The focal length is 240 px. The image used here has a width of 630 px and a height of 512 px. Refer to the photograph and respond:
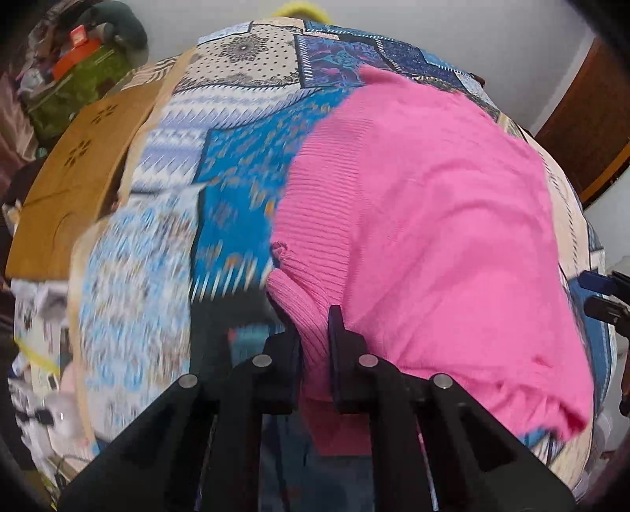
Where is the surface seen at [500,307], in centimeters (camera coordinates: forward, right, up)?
(11.0, 10.9, -3.1)

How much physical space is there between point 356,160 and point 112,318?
22.3cm

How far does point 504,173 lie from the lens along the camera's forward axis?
16.9 cm

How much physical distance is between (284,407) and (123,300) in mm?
168

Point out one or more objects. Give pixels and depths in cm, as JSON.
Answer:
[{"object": "pink knit sweater", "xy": [424, 204], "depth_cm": 13.8}]

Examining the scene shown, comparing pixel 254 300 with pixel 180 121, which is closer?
pixel 254 300

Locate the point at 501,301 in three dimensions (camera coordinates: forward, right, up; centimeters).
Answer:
(11.2, 11.1, -2.8)

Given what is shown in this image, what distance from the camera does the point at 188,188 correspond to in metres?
0.202

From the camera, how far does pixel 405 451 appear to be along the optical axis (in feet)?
0.131

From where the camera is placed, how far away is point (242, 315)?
0.445 feet

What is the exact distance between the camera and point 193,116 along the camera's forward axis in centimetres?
28.0

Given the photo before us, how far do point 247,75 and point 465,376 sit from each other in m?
0.500

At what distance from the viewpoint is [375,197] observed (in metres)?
0.141

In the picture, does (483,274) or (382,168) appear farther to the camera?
(382,168)

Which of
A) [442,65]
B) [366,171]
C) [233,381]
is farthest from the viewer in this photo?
[442,65]

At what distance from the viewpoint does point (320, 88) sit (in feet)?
0.897

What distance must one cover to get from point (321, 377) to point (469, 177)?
0.173 metres

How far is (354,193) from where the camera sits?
14.2 centimetres
